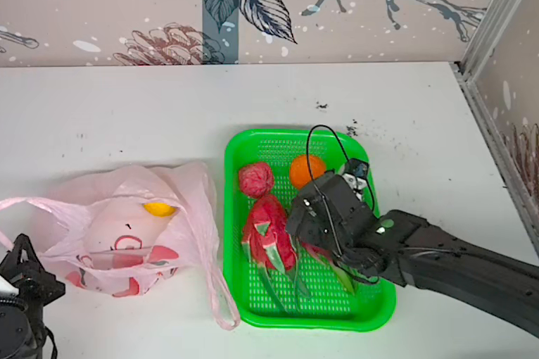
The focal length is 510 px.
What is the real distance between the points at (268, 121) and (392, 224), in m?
0.538
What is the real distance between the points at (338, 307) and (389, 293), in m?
0.109
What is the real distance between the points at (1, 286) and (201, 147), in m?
0.541
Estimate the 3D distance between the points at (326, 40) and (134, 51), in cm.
47.2
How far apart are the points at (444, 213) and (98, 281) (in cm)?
67.5
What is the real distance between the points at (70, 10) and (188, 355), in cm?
76.1
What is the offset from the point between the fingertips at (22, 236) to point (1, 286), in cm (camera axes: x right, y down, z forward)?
0.9, 3.6, -10.4
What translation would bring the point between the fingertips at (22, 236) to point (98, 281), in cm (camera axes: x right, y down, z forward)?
10.0, 7.4, 3.4
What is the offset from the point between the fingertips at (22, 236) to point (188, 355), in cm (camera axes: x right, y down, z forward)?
23.4, 21.5, 9.9
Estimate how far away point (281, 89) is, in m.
1.250
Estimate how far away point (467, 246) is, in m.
0.558
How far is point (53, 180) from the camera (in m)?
1.070
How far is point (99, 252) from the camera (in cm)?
94.7
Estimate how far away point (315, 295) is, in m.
0.883
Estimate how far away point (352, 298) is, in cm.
87.0
